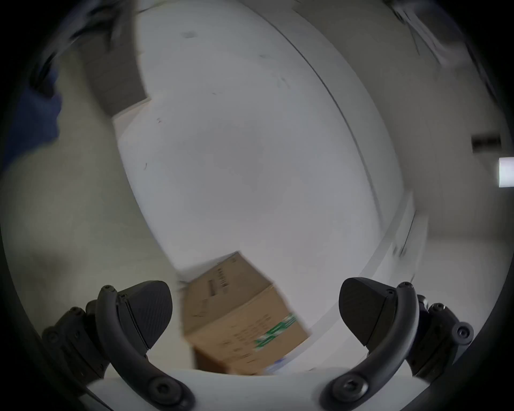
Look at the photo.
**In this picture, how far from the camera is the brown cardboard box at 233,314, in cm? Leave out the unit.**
53.7

